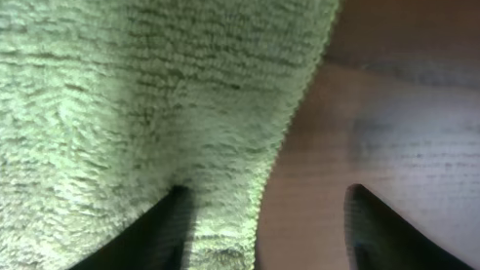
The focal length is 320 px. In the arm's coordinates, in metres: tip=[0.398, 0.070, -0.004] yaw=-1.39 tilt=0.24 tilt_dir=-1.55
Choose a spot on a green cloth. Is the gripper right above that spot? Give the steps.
Green cloth: pixel (142, 25)
Spot straight below the gripper: (258, 192)
Gap right in the picture ≈ -0.026 m
Gap up in the picture ≈ 0.056 m
Picture right, in the arm's axes = (cos(yaw), sin(yaw)) = (cos(-1.39), sin(-1.39)) = (0.180, -0.984)
Picture up, in the arm's axes = (-sin(yaw), cos(yaw)) = (0.984, 0.180)
Move = gap right · picture right + gap up · picture up = -0.026 · (0.180, -0.984) + 0.056 · (0.984, 0.180) = (0.050, 0.036) m
Goal = tip + move = (0.398, 0.070) + (0.050, 0.036) = (0.448, 0.106) m
Distance to move = √(0.050² + 0.036²) = 0.062 m
Lined up (within 0.02 m)? 0.062 ≥ 0.02, so no
